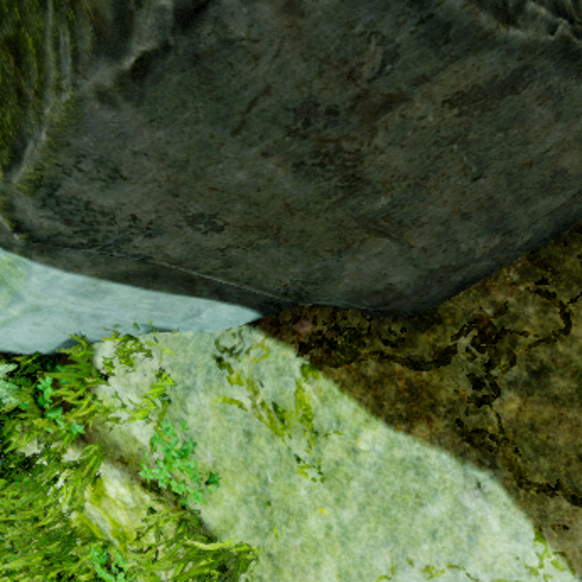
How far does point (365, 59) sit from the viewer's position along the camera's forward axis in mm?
1491

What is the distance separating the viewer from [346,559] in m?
3.24

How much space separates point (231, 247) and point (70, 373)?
1967 millimetres

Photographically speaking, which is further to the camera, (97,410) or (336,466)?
(97,410)

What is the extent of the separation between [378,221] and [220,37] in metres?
1.06

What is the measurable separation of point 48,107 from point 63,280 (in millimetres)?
1592

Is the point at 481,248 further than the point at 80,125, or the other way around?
the point at 481,248

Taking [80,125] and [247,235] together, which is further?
[247,235]

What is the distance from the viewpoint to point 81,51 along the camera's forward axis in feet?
4.76

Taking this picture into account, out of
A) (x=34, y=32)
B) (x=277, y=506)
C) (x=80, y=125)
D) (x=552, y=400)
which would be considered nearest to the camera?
(x=34, y=32)

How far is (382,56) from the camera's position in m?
1.49

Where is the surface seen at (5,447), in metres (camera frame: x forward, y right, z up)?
(4.18, -2.05, -1.16)

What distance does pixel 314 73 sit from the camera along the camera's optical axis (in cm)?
151

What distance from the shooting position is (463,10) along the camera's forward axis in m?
1.40

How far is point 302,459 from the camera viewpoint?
3.29 metres

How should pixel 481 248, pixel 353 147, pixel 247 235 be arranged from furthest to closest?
pixel 481 248 > pixel 247 235 > pixel 353 147

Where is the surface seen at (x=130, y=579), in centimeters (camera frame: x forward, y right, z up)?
(396, -112, -208)

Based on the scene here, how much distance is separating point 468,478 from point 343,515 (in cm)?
80

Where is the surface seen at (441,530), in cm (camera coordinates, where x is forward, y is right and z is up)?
(299, 87, -139)

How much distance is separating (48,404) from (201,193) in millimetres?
2708

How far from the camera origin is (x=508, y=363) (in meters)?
2.82

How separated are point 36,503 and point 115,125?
4.65m

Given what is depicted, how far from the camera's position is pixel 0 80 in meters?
1.65
